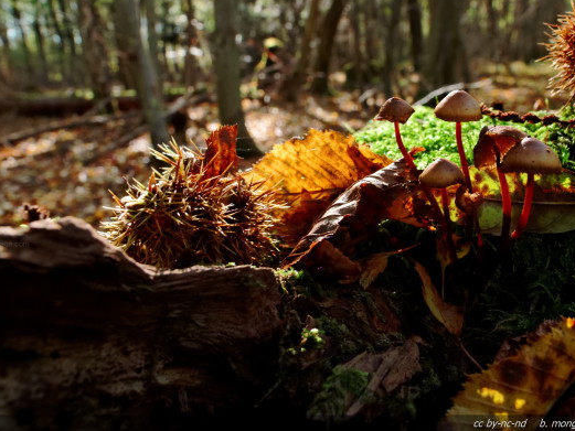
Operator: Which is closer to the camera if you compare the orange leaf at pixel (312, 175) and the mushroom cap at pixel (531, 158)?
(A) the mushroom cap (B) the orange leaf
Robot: A
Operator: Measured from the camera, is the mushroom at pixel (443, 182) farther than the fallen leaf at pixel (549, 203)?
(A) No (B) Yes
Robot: A
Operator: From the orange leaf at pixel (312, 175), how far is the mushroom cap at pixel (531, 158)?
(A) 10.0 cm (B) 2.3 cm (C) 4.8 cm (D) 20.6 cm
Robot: A
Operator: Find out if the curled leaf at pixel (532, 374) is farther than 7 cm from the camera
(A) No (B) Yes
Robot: B
